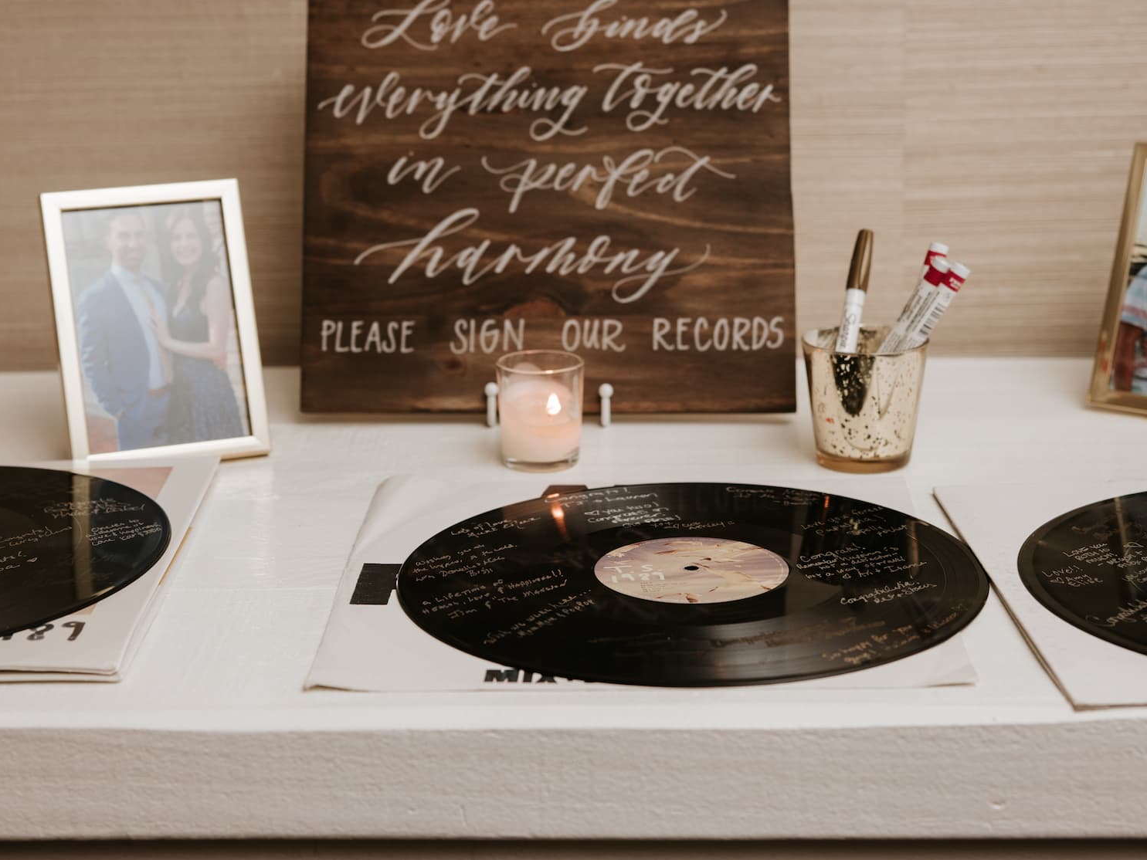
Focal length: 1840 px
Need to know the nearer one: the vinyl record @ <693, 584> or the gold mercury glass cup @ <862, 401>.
the vinyl record
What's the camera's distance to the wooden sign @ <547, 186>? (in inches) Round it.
approx. 47 inches
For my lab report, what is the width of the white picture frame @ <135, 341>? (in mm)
approx. 119 millimetres
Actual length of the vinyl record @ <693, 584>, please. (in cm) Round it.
approx. 29 centimetres
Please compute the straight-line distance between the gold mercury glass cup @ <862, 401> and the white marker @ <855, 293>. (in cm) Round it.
approx. 7 centimetres
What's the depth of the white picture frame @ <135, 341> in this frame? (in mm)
approx. 1113 millimetres
